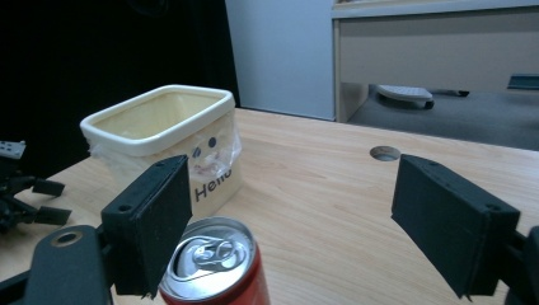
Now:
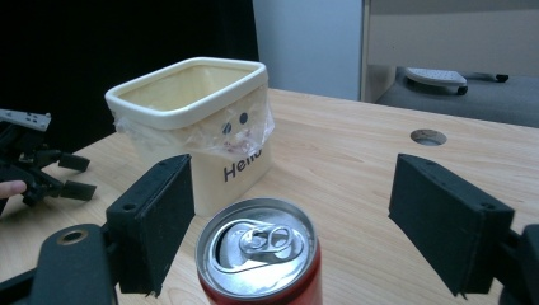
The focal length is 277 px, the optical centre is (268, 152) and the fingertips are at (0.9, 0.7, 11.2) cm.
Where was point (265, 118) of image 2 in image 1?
[232, 142]
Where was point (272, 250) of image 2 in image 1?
[218, 261]
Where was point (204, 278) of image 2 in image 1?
[161, 287]
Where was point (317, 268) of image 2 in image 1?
[255, 273]
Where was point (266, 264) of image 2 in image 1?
[213, 272]
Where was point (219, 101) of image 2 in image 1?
[188, 128]
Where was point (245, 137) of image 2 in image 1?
[214, 160]
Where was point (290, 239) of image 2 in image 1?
[233, 251]
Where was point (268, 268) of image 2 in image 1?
[215, 276]
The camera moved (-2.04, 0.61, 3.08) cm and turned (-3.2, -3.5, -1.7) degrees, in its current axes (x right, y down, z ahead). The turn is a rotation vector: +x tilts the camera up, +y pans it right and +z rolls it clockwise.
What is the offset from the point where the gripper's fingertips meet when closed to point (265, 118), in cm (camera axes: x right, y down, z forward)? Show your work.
Same point in image 1: (232, 142)
Lens distortion: small
Without the rotation = (232, 142) rotated by (3.2, 3.5, 1.7) degrees = (250, 126)
Disparity in x = 250 - 265 = -15 px
Pixels from centre = 250 - 268 = -18 px
Depth = (focal length * move right - pixels from centre * move ahead) / disparity = (277 * (-2.04) - (-18) * 3.08) / (-15) = (-565.08 - (-55.44)) / (-15) = -509.64 / (-15) = 34.0 cm
Right of the camera ≈ -0.5 cm
Down from the camera ≈ -4.1 cm
From the fingertips = (right, down, depth) - fingertips = (-0.5, -4.1, 34.0) - (0.9, 0.7, 11.2) = (-1.4, -4.8, 22.8) cm
Would closing now pinch that exact spot? no
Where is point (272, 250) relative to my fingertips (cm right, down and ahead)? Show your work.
Same point in image 1: (218, 261)
Lens distortion: small
Without the rotation = (218, 261) rotated by (3.2, 3.5, 1.7) degrees = (233, 241)
Disparity in x = 233 - 272 = -39 px
Pixels from centre = 233 - 268 = -35 px
Depth = (focal length * move right - pixels from centre * move ahead) / disparity = (277 * (-2.04) - (-35) * 3.08) / (-39) = (-565.08 - (-107.8)) / (-39) = -457.28 / (-39) = 11.7 cm
Right of the camera = (x - centre x) * depth / focal length = (272 - 268) * 11.7 / 277 = 0.2 cm
Down from the camera = (y - centre y) * depth / focal length = (250 - 152) * 11.7 / 277 = 4.1 cm
From the fingertips = (right, down, depth) - fingertips = (0.2, 4.1, 11.7) - (0.9, 0.7, 11.2) = (-0.7, 3.4, 0.5) cm
Would closing now pinch that exact spot? no
